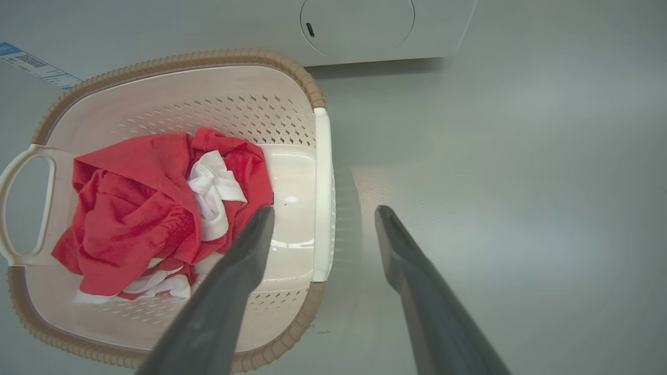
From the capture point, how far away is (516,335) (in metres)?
0.25

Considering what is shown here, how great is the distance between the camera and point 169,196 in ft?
0.75

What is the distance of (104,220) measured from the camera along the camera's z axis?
220 mm

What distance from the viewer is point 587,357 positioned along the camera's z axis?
236 millimetres

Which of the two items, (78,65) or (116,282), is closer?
(116,282)

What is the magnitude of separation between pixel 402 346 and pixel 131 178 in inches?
12.30

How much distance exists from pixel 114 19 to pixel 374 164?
1.092 feet

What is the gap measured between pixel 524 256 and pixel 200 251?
1.089 ft

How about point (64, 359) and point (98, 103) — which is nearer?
point (98, 103)

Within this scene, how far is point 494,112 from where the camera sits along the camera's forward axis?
0.29m

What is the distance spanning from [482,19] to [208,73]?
0.33 m

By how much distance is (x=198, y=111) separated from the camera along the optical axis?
266mm

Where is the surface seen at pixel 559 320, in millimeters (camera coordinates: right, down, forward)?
(227, 114, 248)

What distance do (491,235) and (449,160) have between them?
0.10 meters

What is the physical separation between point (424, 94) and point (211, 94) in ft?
0.79

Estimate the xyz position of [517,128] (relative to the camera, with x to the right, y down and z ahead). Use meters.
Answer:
(0.208, -0.090, 0.286)

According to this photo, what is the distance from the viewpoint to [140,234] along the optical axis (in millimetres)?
226

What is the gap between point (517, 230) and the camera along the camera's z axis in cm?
27.0

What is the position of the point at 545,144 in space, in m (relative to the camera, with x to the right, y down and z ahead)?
(0.235, -0.070, 0.278)

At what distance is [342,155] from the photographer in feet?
1.05

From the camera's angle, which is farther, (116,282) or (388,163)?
(388,163)
